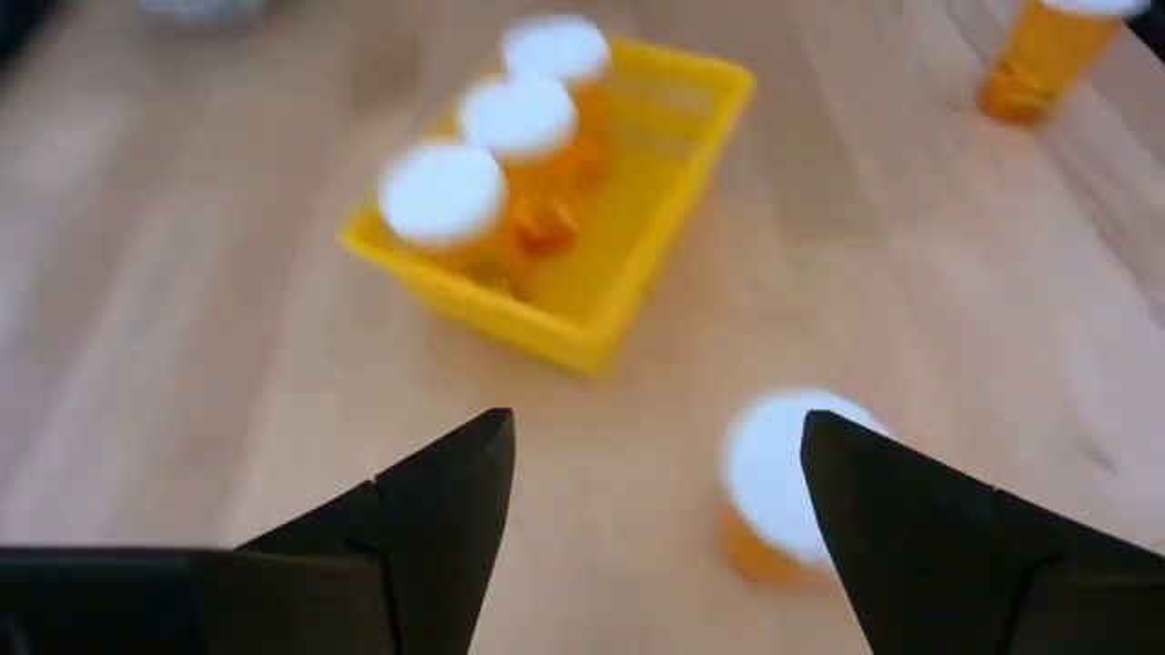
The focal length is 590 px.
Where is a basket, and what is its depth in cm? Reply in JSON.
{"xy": [681, 91], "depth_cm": 26.5}
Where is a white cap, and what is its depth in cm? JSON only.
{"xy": [443, 188], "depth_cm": 19.9}
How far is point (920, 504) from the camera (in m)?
0.070
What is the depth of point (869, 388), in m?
0.230
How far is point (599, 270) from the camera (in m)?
0.266
